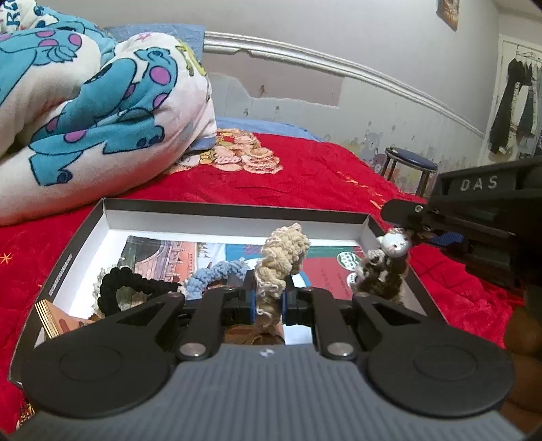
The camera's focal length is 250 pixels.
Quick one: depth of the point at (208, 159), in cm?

The depth is 49.2 cm.

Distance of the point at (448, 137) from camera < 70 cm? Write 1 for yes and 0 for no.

0

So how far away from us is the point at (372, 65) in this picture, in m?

Its depth is about 1.182 m.

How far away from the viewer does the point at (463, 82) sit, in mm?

I'd estimate 1450 mm.

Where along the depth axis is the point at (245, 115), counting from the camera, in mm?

About 1128 mm from the camera.

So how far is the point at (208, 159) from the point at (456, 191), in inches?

It comes to 18.1 in.

